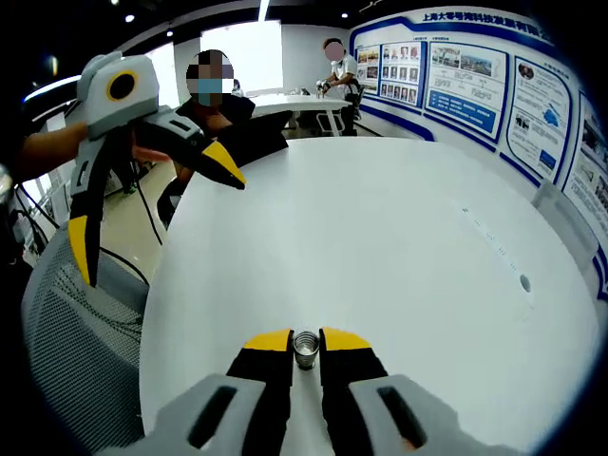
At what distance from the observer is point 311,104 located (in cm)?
167.5

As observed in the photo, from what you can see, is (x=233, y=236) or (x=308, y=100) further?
(x=308, y=100)

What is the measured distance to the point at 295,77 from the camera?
3.234 metres

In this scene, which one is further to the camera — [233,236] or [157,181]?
[157,181]

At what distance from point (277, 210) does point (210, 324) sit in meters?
0.208

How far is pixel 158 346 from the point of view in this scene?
155 millimetres

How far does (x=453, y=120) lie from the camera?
5.126ft

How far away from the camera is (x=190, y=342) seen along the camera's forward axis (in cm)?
16.6

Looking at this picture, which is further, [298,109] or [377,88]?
[377,88]

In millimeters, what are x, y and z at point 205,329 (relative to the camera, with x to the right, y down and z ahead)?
(-110, 102, 180)

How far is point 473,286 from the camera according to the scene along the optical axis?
206mm

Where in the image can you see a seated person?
[214,105]

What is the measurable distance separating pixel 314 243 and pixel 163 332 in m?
0.230

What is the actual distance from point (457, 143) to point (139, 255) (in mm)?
3436

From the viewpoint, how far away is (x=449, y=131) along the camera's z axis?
1.690 m

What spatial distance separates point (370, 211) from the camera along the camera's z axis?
1.071ft

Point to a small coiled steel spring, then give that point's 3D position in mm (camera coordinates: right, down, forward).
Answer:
(304,349), at (-2, 67, 105)

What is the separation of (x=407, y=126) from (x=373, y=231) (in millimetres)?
3003

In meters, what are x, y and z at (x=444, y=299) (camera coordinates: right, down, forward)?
(0.170, 0.080, 0.199)
